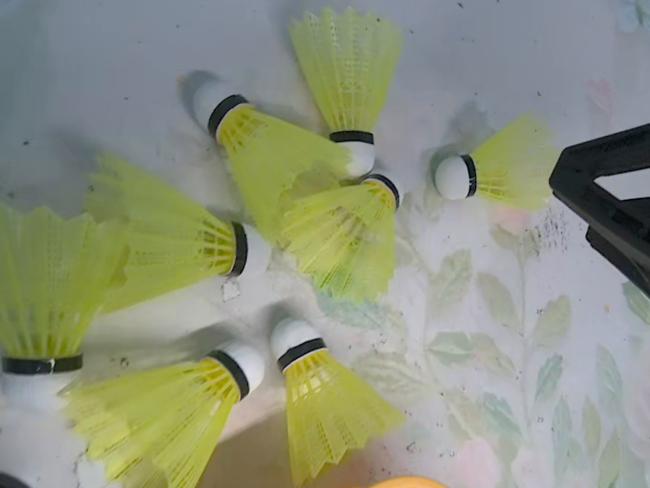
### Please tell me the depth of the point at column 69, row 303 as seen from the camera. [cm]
22.1 centimeters from the camera.

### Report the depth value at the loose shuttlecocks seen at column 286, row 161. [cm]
It's 27.1 centimeters away.

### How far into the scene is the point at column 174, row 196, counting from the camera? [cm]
The camera is 24.1 centimeters from the point at column 174, row 196.

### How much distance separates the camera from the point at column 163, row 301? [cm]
Estimated at 26.9 centimeters.

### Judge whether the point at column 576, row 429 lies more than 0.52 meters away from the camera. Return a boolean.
False

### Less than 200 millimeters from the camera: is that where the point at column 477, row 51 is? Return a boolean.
False

